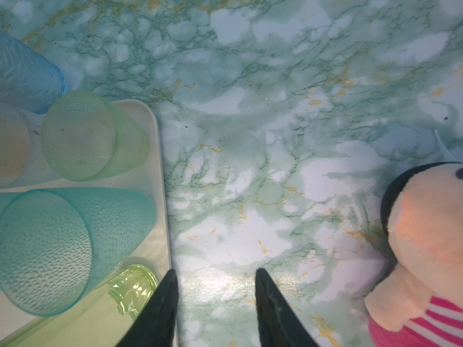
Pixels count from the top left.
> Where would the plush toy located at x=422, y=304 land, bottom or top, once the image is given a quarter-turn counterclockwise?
top
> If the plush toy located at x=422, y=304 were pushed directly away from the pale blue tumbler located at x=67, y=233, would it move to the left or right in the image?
right
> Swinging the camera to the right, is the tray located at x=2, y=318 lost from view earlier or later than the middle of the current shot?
earlier
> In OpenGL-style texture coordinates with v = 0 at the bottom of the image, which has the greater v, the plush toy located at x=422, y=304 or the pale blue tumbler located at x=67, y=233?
the pale blue tumbler
